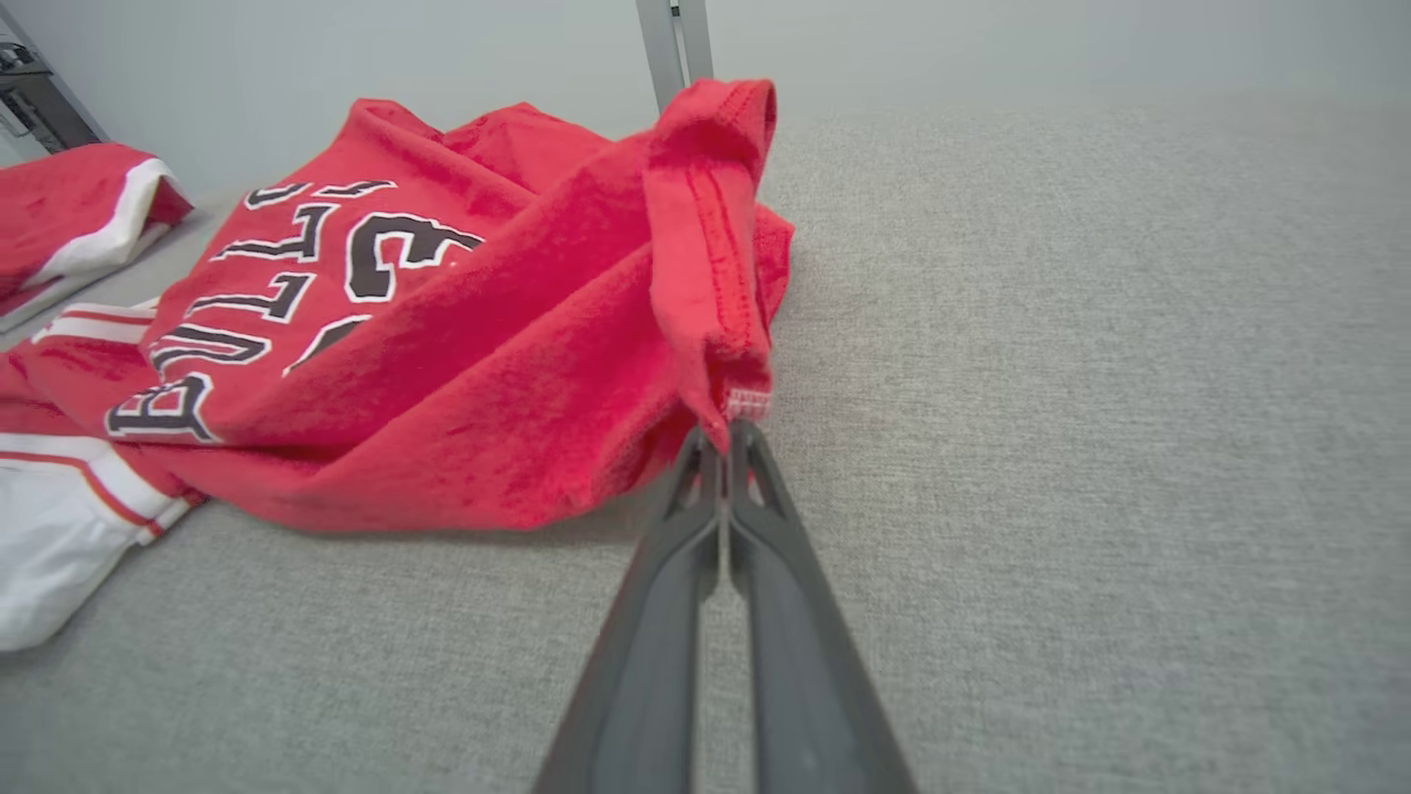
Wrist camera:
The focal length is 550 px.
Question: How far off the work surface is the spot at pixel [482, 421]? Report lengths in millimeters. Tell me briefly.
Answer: Its height is 38 mm.

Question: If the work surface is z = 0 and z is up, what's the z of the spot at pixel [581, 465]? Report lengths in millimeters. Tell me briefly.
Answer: It's 23 mm up.

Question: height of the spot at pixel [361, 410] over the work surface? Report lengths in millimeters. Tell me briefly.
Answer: Its height is 33 mm.

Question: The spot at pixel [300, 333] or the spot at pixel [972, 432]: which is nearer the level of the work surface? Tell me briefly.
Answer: It's the spot at pixel [972, 432].

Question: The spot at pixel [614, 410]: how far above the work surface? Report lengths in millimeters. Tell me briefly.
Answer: Its height is 34 mm.

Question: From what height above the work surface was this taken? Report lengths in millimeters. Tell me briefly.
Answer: It's 148 mm up.

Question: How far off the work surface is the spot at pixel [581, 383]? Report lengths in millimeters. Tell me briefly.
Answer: It's 42 mm up.

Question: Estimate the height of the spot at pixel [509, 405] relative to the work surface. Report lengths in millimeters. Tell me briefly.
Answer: It's 41 mm up.

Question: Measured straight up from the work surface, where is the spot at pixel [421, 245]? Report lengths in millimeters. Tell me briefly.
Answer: It's 39 mm up.

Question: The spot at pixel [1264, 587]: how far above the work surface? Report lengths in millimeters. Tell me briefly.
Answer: It's 0 mm up.

